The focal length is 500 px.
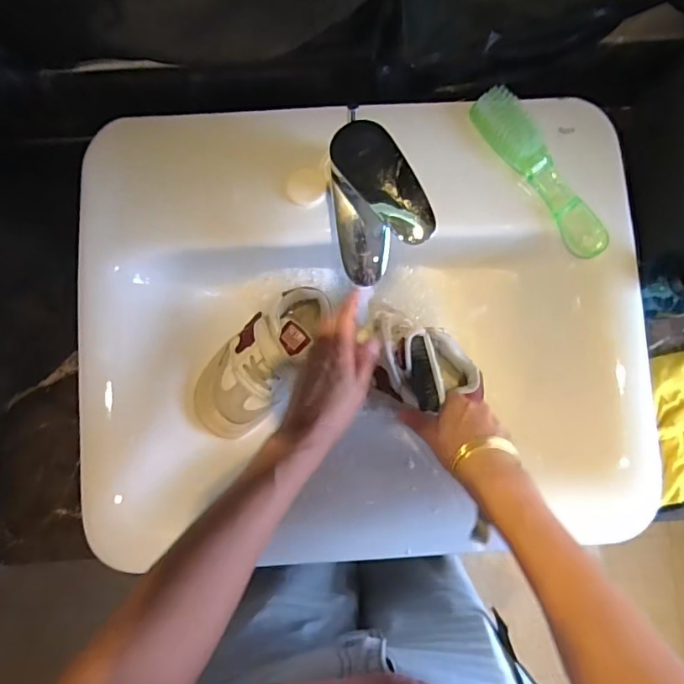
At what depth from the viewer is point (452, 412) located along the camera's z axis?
430mm

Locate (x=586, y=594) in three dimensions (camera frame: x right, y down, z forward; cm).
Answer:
(14.6, 15.2, 30.0)

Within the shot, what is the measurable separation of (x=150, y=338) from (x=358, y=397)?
0.240m

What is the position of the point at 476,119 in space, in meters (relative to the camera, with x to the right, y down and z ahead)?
(0.132, -0.218, 0.492)

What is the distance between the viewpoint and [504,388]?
57.9cm

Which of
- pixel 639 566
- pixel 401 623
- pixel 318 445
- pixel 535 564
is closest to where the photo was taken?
pixel 535 564

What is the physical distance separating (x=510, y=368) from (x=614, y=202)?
0.202 meters

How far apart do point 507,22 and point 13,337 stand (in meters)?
0.631

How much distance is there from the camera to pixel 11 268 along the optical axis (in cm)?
59.4

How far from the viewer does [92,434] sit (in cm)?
47.9

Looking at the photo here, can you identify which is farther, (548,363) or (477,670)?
(548,363)

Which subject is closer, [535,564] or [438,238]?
[535,564]

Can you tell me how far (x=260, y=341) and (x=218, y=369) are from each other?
0.055 meters

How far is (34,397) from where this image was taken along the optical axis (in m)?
0.575

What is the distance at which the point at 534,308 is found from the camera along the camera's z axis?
0.558 meters

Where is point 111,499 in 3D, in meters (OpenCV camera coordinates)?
(-0.219, 0.150, 0.475)

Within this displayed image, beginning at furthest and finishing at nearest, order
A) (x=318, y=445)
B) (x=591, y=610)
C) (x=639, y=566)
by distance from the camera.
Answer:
(x=639, y=566), (x=318, y=445), (x=591, y=610)

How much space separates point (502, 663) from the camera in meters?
0.428

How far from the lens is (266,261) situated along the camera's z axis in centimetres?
55.7

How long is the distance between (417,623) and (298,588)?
148 millimetres

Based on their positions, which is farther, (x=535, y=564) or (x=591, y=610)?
(x=535, y=564)

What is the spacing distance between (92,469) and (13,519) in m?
0.173

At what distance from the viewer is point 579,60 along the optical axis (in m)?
0.516
